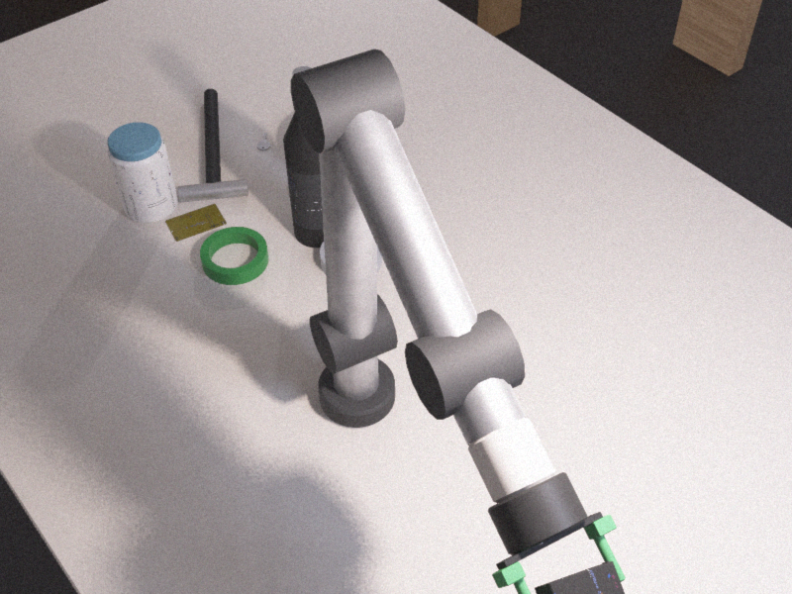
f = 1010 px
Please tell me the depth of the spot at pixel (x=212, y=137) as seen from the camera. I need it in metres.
1.71 m
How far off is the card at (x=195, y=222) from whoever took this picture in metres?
1.61 m
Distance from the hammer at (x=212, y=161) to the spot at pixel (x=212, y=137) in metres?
0.06 m
